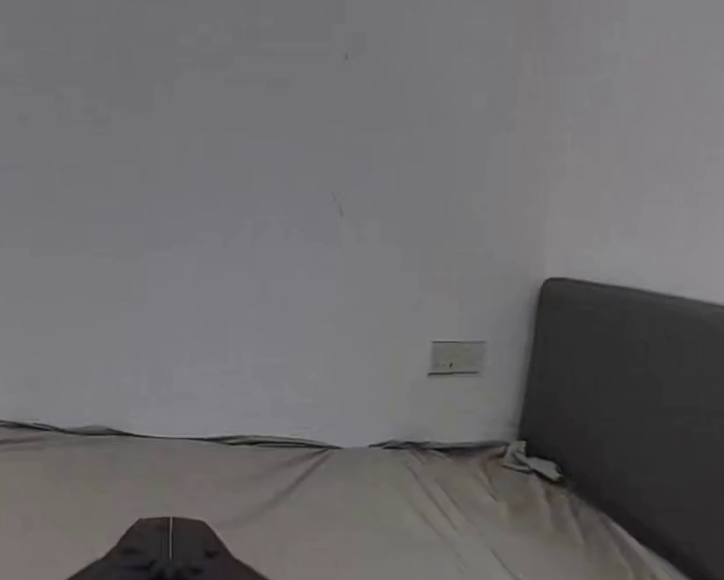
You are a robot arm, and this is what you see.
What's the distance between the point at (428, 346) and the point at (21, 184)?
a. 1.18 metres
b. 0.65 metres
a.
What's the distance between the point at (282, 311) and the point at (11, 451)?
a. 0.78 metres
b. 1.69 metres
a.
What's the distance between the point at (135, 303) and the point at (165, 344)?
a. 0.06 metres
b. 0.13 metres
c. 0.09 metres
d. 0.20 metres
b.
